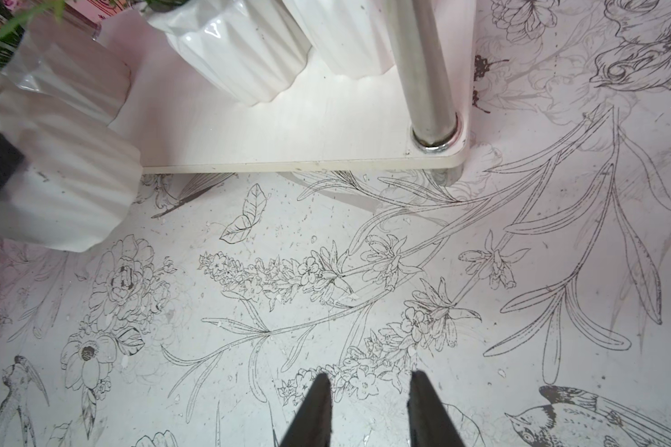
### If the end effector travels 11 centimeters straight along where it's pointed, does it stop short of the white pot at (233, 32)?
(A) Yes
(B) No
(A)

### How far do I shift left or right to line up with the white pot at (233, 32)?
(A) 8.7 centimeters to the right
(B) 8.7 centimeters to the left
(B)

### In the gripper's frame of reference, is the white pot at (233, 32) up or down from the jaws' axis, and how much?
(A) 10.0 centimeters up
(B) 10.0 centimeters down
(A)

